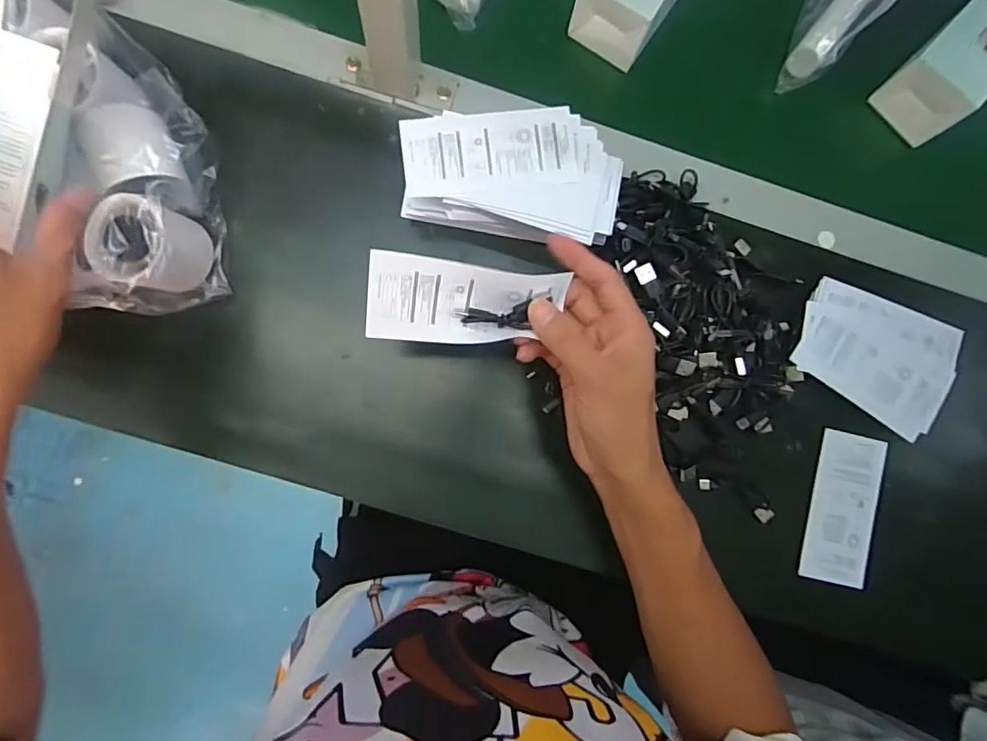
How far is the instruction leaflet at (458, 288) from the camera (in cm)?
31.8
